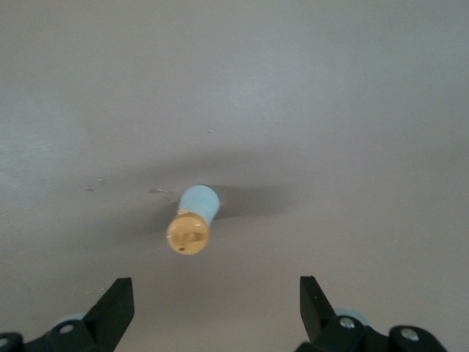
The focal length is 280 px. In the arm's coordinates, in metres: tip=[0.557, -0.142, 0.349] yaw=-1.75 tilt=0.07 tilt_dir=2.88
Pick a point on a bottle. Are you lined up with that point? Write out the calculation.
Bottle: at (187, 232)
Going straight down, the gripper lands at: (229, 174)
Error right in the image ~ -0.053 m
Error up in the image ~ -0.050 m
Image right, in the arm's axes = (cos(yaw), sin(yaw)) = (cos(-1.75), sin(-1.75)) = (-0.178, -0.984)
Image up, in the arm's axes = (-sin(yaw), cos(yaw)) = (0.984, -0.178)
Move = error right * image right + error up * image up = -0.053 * (-0.178, -0.984) + (-0.050) * (0.984, -0.178) = (-0.040, 0.061) m
Goal = tip + move = (0.557, -0.142) + (-0.040, 0.061) = (0.517, -0.081) m
Distance to move = sqrt((-0.040)**2 + 0.061**2) = 0.073 m
Lined up (within 0.02 m)? 0.073 >= 0.02, so no
